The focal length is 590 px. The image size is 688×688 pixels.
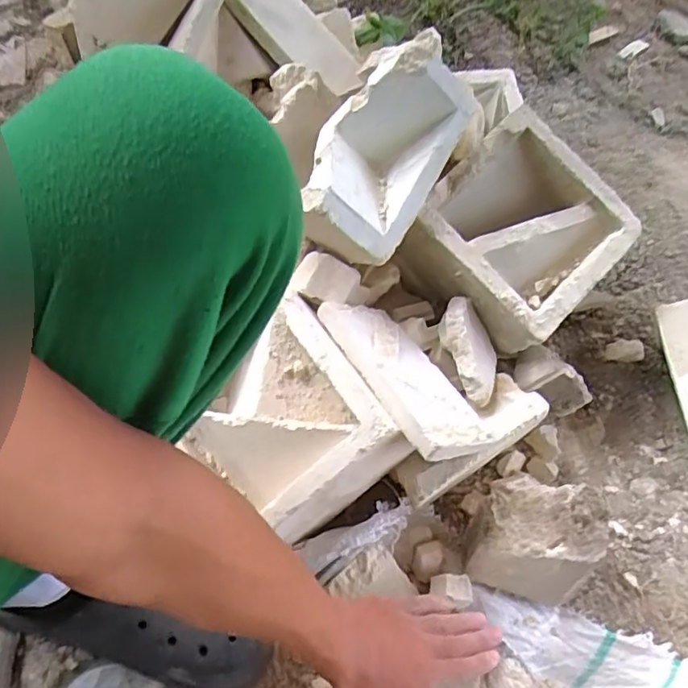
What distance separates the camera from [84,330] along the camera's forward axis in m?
0.236

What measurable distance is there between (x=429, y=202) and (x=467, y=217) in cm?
6.1

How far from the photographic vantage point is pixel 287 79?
0.679 m

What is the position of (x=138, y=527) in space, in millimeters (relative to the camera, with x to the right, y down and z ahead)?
(-89, 79, 254)

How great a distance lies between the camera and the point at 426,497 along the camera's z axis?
560mm

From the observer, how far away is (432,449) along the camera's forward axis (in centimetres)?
50.3

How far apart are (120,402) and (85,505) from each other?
4.7 centimetres

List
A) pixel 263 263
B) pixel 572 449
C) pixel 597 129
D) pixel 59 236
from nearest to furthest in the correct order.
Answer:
pixel 59 236 < pixel 263 263 < pixel 572 449 < pixel 597 129

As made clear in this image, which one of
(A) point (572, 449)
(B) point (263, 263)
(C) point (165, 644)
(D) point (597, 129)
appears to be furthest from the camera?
(D) point (597, 129)

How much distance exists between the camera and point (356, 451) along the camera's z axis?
51.0 cm

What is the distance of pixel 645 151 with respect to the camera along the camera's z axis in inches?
35.78

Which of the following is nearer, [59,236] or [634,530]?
[59,236]

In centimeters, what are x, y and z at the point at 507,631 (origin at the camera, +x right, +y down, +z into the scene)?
(15.9, 28.0, 57.4)

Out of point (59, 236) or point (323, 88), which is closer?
point (59, 236)

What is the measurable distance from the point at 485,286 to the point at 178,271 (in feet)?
1.466

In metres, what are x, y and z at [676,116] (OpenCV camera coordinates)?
(0.638, -0.437, 1.130)

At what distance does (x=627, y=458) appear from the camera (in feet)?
2.245

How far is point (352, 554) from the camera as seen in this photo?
563mm

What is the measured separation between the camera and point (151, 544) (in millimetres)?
261

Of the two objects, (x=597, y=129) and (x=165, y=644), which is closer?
(x=165, y=644)

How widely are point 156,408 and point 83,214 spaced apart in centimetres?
9.6

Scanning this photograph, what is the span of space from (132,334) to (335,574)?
397 millimetres

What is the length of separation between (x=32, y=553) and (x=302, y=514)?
1.032ft
